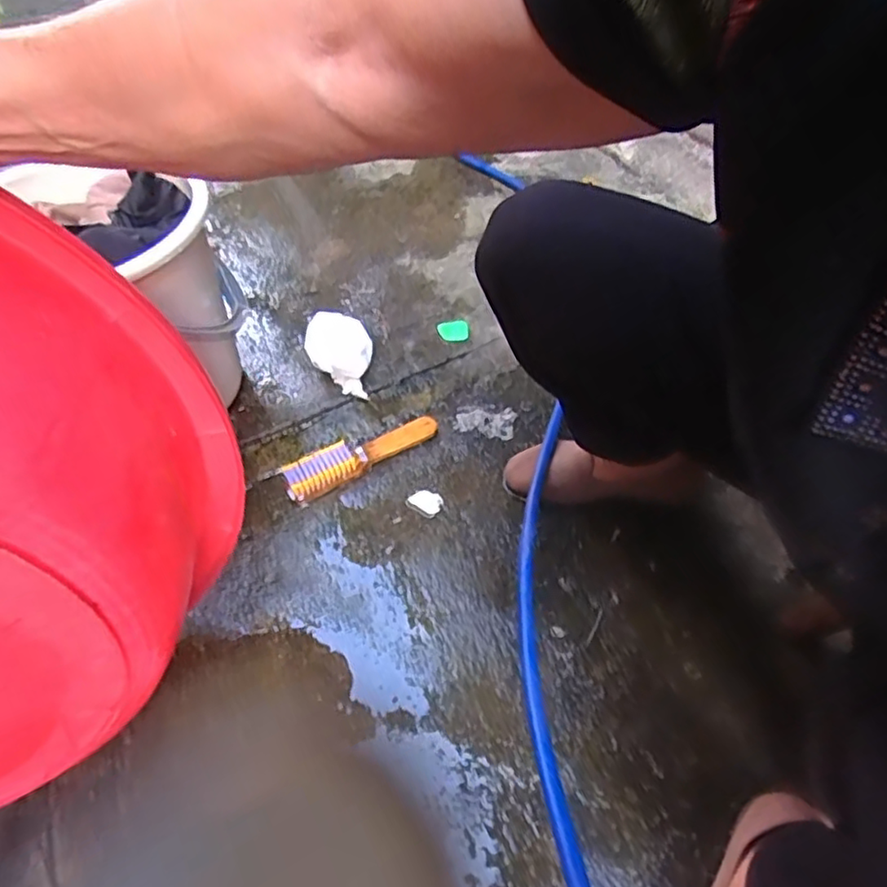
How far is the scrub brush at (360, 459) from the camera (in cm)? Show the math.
Opposite edges: (286, 490), (436, 420)
True size across the view ≈ 23.3 cm
Size in pixels = √((436 - 286)² + (490 - 420)²) = 166 px
Focal length ≈ 630 px
Distance = focal length · true size / size in pixels = 630 · 23.3 / 166 = 88.4 cm
